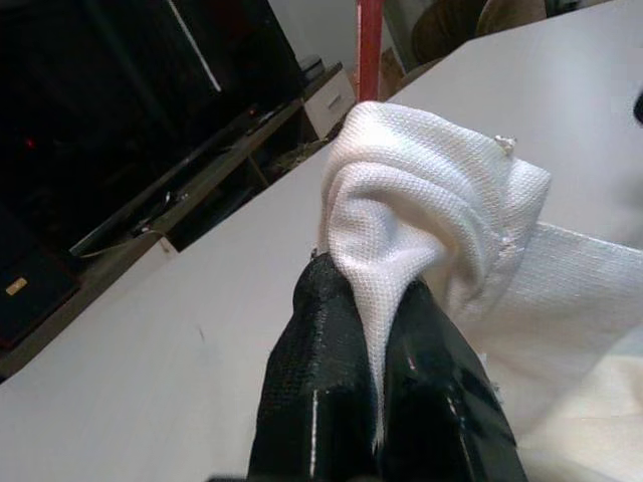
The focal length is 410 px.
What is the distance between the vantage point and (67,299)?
1.12 meters

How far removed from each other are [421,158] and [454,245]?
1.9 cm

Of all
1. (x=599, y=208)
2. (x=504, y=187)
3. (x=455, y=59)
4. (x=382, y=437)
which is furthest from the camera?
(x=455, y=59)

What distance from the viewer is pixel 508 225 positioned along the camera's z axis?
0.292ft

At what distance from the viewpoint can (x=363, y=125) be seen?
0.08 meters

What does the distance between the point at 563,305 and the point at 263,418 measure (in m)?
0.08

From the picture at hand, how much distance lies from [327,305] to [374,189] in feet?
0.08

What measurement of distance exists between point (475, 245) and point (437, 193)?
0.01m

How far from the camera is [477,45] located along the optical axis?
84.1 cm

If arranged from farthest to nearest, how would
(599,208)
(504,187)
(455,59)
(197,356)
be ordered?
(455,59) > (197,356) > (599,208) > (504,187)

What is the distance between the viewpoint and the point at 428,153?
0.261 ft

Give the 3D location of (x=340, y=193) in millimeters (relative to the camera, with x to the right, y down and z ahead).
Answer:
(3, -9, 77)

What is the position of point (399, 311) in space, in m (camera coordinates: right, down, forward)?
(0.012, 0.012, 0.067)

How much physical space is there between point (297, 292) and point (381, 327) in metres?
0.02

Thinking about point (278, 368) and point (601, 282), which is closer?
point (278, 368)

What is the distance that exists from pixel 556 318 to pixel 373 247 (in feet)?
0.21

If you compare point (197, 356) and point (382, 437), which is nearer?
point (382, 437)

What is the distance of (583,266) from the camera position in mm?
99

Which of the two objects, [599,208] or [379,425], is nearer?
[379,425]

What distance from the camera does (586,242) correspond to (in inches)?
3.86

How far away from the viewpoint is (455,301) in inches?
3.65

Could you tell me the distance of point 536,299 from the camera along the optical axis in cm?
10.1

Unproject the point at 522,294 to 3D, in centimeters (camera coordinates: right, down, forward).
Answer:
(4.8, 1.3, 10.0)
